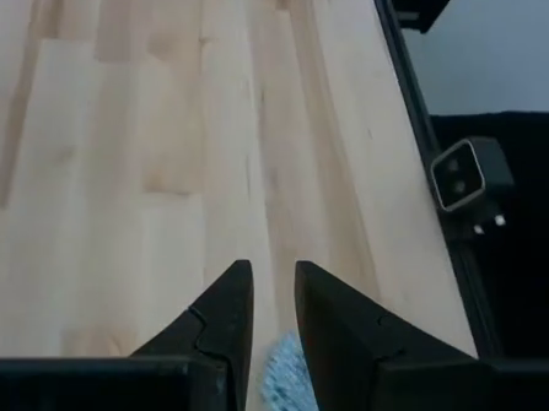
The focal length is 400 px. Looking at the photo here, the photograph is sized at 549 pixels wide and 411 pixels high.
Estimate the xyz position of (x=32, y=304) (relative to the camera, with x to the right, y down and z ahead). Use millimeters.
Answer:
(-148, 61, 229)

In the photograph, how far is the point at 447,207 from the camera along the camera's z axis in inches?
12.33

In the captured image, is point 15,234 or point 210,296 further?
point 15,234

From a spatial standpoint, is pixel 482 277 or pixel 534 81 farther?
pixel 534 81

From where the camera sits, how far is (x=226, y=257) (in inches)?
10.71

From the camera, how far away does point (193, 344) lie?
61 mm

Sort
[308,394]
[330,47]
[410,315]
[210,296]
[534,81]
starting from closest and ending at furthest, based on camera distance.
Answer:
[210,296] < [308,394] < [410,315] < [330,47] < [534,81]

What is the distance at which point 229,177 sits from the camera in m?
0.298

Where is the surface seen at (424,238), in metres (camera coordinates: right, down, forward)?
(0.114, 0.026, 0.317)

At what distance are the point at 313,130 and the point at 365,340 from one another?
284 mm

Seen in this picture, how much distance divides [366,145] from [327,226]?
0.087 m

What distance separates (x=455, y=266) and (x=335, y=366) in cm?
26.6

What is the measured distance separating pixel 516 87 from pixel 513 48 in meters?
0.229

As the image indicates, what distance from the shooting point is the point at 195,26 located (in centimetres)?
35.6

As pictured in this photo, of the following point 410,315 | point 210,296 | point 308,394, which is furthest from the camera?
point 410,315

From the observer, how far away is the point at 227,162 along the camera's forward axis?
0.996ft

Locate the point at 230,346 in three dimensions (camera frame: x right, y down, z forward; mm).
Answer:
(-7, 22, 62)

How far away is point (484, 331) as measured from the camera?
0.294m

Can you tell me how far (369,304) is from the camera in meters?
0.079

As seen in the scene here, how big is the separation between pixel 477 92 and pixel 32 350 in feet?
5.854

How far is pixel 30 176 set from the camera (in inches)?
10.28

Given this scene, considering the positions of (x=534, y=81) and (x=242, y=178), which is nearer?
(x=242, y=178)

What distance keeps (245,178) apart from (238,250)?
5.8 cm
